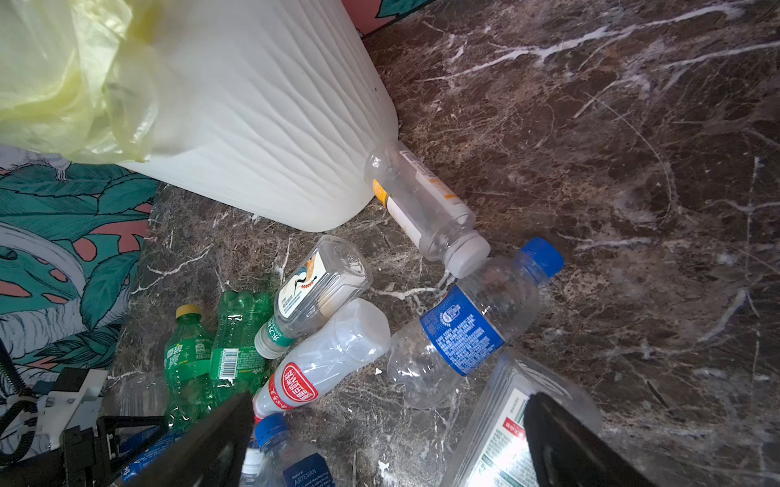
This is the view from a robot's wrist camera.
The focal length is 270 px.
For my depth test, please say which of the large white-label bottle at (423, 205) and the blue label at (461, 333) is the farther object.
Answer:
The large white-label bottle, it's more distant.
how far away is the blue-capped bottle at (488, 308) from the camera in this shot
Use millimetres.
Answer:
Depth: 197 mm.
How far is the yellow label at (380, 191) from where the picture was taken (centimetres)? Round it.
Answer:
The yellow label at (380, 191) sits about 28 cm away.
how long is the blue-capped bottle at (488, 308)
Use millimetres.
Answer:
Around 150 mm long.
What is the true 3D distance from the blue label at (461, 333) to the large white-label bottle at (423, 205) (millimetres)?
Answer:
Close to 106 mm.
